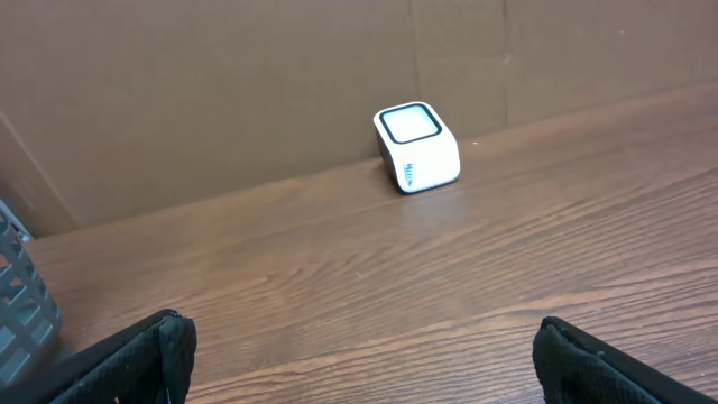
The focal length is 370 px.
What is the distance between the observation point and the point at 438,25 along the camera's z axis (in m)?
0.551

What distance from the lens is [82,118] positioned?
0.575 meters

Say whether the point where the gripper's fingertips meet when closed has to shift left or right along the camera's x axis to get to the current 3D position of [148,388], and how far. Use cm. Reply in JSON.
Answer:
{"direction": "left", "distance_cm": 4.7}

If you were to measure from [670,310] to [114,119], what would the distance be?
73.1 centimetres

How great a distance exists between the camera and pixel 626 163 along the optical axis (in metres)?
0.459

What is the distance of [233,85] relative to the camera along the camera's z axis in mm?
569

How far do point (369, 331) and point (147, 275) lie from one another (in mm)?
311

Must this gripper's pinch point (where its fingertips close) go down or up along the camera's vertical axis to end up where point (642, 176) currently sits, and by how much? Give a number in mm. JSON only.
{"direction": "up", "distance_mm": 65}

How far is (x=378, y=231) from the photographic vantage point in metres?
0.437

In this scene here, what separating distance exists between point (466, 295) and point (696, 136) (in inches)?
16.61

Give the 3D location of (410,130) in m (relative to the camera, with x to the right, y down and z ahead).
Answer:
(0.068, -0.100, 0.504)

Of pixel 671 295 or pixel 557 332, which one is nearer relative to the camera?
pixel 557 332

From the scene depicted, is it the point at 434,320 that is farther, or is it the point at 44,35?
the point at 44,35

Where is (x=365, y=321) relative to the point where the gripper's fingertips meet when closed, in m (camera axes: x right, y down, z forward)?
(0.005, 0.071, 0.226)

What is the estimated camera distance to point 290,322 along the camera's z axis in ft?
1.109

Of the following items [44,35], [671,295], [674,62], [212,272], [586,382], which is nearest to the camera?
[586,382]

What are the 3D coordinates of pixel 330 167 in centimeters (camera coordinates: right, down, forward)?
(-5.4, -6.3, 65.2)

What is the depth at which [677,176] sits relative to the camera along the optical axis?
41.3cm

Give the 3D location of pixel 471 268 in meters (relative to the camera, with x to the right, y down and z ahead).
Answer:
(0.107, 0.063, 0.351)

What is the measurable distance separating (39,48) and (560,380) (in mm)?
723

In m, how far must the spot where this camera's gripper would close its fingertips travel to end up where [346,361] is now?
0.215

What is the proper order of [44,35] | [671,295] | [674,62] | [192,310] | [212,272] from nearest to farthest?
[671,295]
[192,310]
[212,272]
[44,35]
[674,62]

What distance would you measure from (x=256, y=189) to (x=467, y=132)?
0.377 m

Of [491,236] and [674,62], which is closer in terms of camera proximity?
[491,236]

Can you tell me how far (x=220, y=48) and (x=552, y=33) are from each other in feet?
1.692

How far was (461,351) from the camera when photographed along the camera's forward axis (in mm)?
277

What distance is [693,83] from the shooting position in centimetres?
63.4
